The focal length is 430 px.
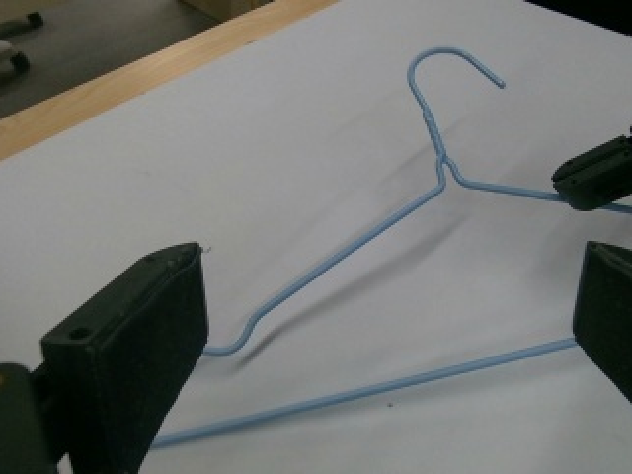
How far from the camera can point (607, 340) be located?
0.081 m

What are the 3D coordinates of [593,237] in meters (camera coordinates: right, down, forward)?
(0.180, 0.001, 0.264)

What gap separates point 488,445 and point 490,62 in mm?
342

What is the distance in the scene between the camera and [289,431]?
0.685 ft

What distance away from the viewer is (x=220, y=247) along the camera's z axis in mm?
281

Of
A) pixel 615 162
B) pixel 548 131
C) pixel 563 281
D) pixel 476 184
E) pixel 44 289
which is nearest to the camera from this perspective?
pixel 615 162

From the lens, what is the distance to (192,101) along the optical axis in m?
0.381

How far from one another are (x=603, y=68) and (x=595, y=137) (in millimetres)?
107

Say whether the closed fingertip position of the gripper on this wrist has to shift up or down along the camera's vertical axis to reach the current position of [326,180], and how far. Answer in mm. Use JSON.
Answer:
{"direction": "up", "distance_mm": 48}

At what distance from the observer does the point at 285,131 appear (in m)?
0.349

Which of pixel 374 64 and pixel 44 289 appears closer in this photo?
pixel 44 289

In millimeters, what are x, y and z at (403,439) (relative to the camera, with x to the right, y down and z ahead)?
(42, 97, 202)

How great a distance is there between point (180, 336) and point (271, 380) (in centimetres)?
15.2

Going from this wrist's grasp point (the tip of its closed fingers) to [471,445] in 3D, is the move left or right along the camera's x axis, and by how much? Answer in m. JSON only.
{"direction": "right", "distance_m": 0.056}

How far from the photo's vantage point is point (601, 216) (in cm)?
27.5

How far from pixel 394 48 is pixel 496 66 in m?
0.100

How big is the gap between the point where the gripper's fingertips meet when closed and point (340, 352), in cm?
13.1

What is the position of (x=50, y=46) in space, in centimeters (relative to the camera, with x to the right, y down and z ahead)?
(-95.3, -68.7, 160.2)

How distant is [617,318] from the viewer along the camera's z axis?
3.05 inches

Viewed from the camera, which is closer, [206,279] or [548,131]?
[206,279]

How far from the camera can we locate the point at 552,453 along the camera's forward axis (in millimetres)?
192

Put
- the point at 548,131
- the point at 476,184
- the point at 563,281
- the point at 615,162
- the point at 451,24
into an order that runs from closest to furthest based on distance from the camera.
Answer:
the point at 615,162
the point at 563,281
the point at 476,184
the point at 548,131
the point at 451,24

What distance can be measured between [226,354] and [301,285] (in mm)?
58

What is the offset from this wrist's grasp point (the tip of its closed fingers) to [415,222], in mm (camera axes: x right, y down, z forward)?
(49, -17, 170)

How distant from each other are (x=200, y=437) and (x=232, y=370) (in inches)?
1.37

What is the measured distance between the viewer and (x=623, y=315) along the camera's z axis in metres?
0.076
